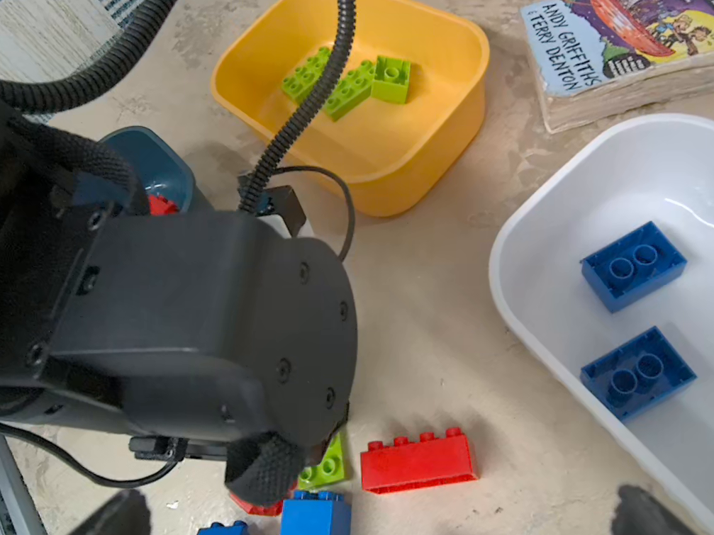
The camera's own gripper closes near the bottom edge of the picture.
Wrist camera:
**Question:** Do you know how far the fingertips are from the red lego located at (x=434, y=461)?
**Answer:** 19.4 cm

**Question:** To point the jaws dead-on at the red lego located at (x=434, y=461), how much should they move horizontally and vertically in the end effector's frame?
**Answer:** 2.9 cm right; 13.6 cm down

